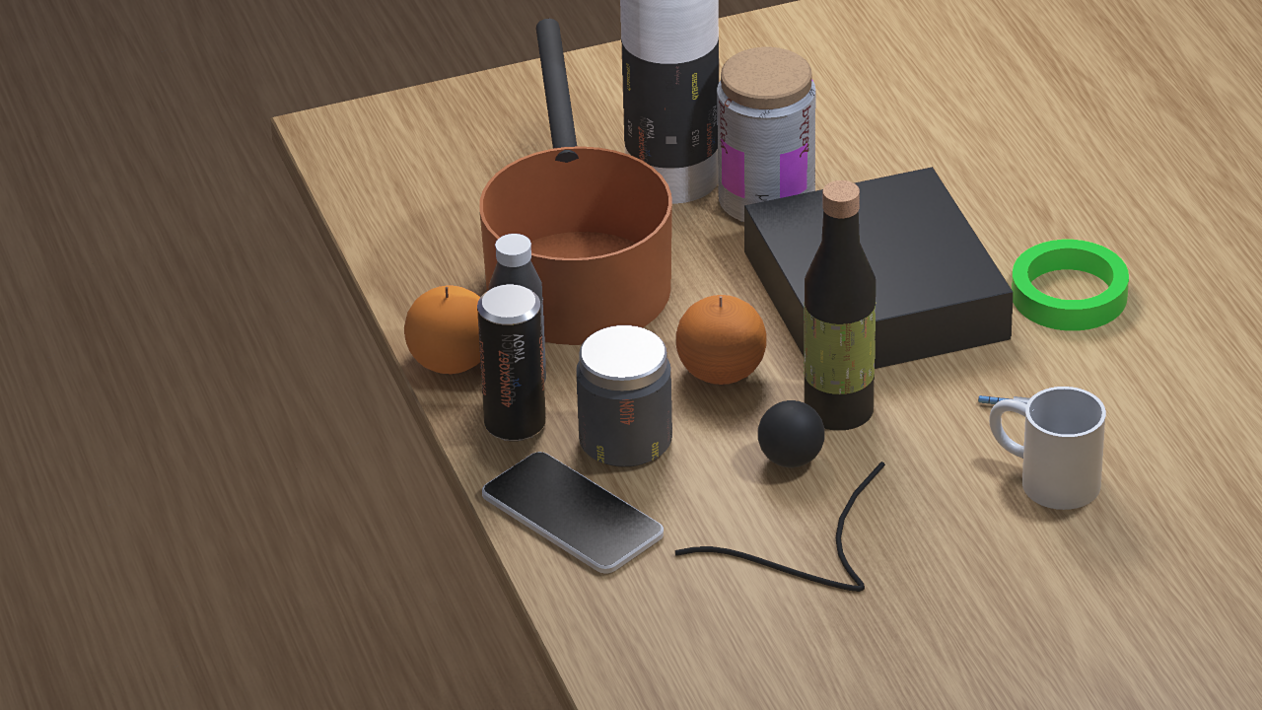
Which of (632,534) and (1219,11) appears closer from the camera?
(632,534)

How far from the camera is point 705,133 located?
12.077 ft

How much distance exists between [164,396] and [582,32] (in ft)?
3.053

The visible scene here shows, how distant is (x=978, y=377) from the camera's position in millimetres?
3505

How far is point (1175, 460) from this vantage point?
3.411 m

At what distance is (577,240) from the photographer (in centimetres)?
366.8

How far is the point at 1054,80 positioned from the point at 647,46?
1.507 feet

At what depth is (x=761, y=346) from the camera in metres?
3.478

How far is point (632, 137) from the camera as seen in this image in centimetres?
369.2

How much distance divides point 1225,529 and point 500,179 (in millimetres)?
725

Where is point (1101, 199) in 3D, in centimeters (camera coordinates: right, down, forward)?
(43.1, -14.2, 370.4)

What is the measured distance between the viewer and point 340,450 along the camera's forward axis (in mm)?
4856

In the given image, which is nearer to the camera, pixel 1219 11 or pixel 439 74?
pixel 1219 11

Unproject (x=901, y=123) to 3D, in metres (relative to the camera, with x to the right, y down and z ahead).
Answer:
(0.255, -0.218, 3.806)

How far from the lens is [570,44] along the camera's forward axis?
552.7 cm

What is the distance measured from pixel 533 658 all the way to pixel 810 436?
1.236 metres

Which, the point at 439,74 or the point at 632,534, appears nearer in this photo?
the point at 632,534
